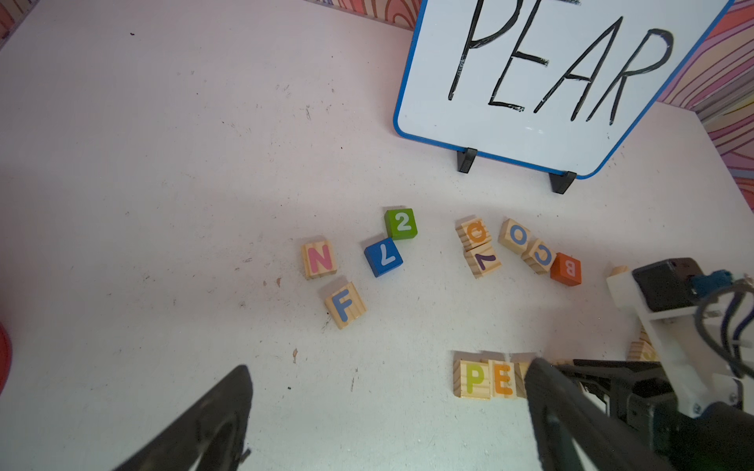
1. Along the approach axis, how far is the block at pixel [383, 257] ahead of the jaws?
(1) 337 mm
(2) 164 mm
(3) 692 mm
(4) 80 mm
2
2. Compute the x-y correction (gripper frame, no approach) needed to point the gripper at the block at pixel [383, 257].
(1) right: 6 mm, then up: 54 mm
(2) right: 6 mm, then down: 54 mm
2
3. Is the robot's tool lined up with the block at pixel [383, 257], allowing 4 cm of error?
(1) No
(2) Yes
1
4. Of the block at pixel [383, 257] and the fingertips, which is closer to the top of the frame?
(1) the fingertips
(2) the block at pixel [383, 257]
2
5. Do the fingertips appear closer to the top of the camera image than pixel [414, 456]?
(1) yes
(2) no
1
